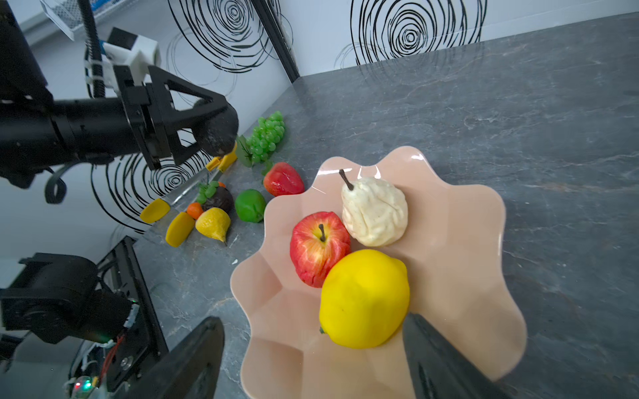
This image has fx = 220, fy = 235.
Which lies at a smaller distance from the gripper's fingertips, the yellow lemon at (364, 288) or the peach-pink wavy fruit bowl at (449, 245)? The yellow lemon
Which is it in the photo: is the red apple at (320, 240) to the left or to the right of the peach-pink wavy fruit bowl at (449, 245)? Left
